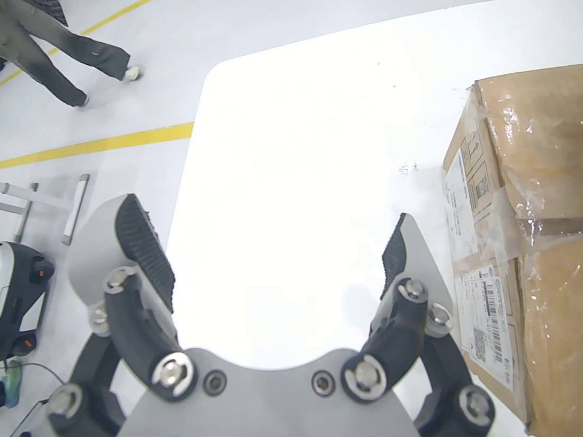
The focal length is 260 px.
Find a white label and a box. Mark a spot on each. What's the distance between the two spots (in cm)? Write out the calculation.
White label: at (484, 330), depth ≈ 19.7 cm
Box: at (534, 158), depth ≈ 16.0 cm
Difference across the image ≈ 13.4 cm
Depth difference = 19.7 - 16.0 = 3.7 cm
Straight-line distance = √(difference across the image² + depth difference²) = √(13.4² + 3.7²) = 13.9 cm
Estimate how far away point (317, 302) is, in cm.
35.0
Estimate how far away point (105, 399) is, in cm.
6.9
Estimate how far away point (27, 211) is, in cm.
187.6
